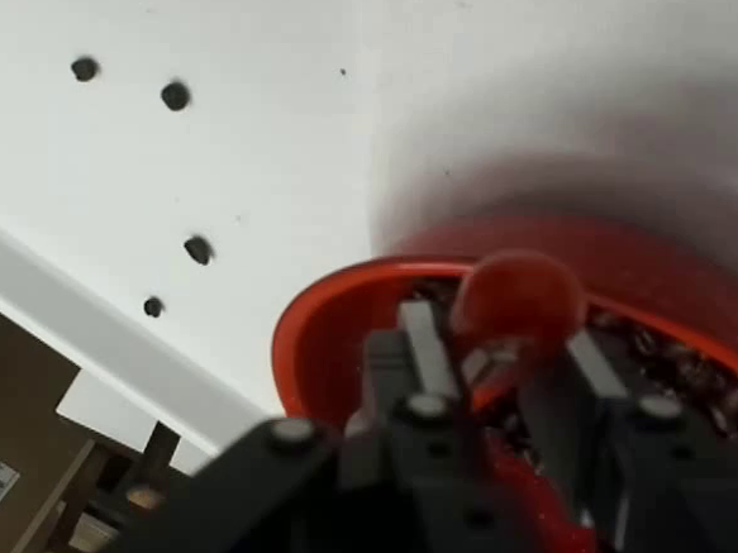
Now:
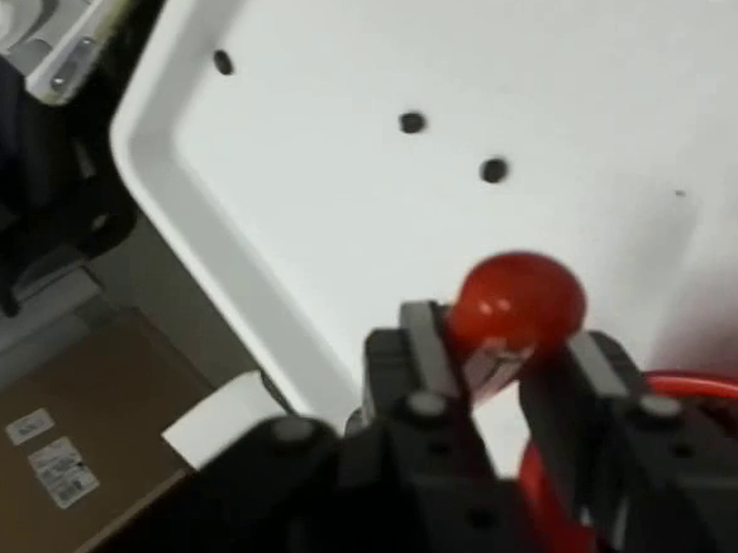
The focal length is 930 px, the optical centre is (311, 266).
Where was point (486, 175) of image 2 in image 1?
[170, 103]
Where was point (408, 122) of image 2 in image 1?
[81, 69]
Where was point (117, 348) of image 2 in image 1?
out of view
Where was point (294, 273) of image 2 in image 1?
[52, 246]
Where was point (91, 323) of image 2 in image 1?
out of view
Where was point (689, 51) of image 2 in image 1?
out of view
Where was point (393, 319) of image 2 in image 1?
[156, 264]
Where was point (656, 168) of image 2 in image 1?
[311, 54]
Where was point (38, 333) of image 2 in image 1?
out of view
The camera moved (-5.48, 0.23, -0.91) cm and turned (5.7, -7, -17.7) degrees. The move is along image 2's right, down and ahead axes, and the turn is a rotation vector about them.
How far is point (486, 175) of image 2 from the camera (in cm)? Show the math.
Same point in image 1: (170, 103)
Lens distortion: small
Without the rotation = (170, 103) rotated by (-5.7, 7, 17.7) degrees = (325, 180)
Parallax in x = 325 - 486 = -161 px
Pixels from centre = 325 - 311 = 14 px
Depth = (focal length * move right - pixels from centre * move ahead) / parallax = (930 * (-5.48) - 14 * (-0.91)) / (-161) = (-5096.4 - (-12.74)) / (-161) = -5083.66 / (-161) = 31.6 cm
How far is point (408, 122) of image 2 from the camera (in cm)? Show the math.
Same point in image 1: (81, 69)
Lens distortion: small
Without the rotation = (81, 69) rotated by (-5.7, 7, 17.7) degrees = (254, 124)
Parallax in x = 254 - 408 = -154 px
Pixels from centre = 254 - 311 = -57 px
Depth = (focal length * move right - pixels from centre * move ahead) / parallax = (930 * (-5.48) - (-57) * (-0.91)) / (-154) = (-5096.4 - 51.87) / (-154) = -5148.27 / (-154) = 33.4 cm
